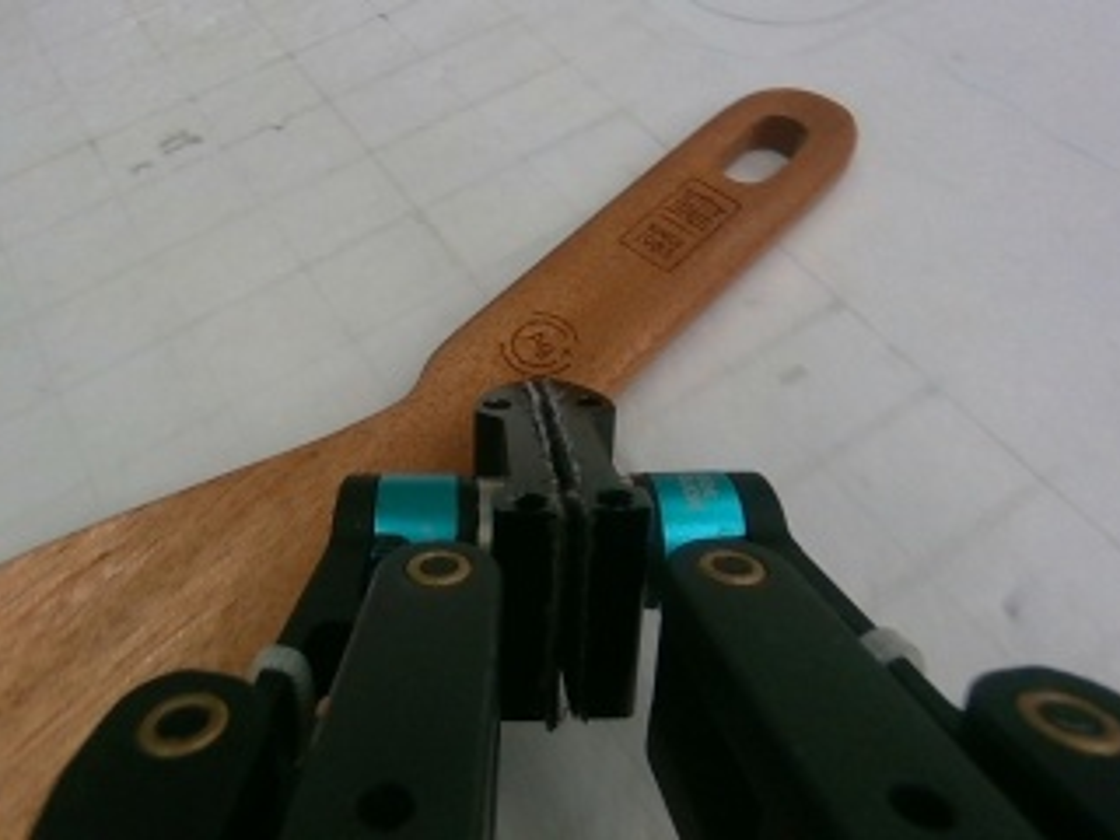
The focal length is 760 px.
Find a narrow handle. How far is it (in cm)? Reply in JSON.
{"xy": [596, 309], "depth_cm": 10.6}
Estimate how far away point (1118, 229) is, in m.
0.127
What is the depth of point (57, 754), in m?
0.084
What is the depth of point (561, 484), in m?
0.078
